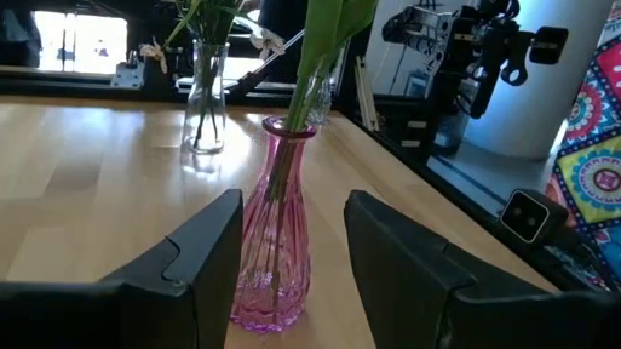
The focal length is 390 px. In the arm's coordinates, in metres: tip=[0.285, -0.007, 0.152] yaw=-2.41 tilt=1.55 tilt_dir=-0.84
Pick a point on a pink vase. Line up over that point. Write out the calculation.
Pink vase: pixel (276, 229)
Where the gripper would land: below the image
Gap right in the image ≈ 0.012 m
Gap up in the image ≈ 0.128 m
Image right, in the arm's axes = (cos(yaw), sin(yaw)) = (cos(-2.41), sin(-2.41)) = (-0.744, -0.668)
Image up, in the arm's axes = (-sin(yaw), cos(yaw)) = (0.668, -0.744)
Move = gap right × image right + gap up × image up = 0.012 × (-0.744, -0.668) + 0.128 × (0.668, -0.744) = (0.077, -0.103) m
Goal = tip + move = (0.285, -0.007) + (0.077, -0.103) = (0.362, -0.110) m
Length of the move = √(0.077² + (-0.103)²) = 0.129 m
Lined up before the move (within 0.02 m)? 0.129 ≥ 0.02, so no
